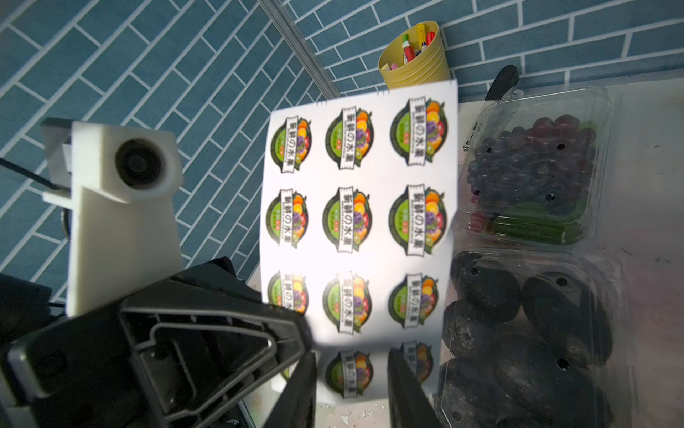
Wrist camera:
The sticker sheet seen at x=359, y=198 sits 6 centimeters from the gripper's fingertips.
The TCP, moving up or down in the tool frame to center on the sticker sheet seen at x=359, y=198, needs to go 5 centimeters up.
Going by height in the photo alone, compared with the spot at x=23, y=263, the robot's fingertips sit lower.
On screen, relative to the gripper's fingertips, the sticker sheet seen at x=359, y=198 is higher.
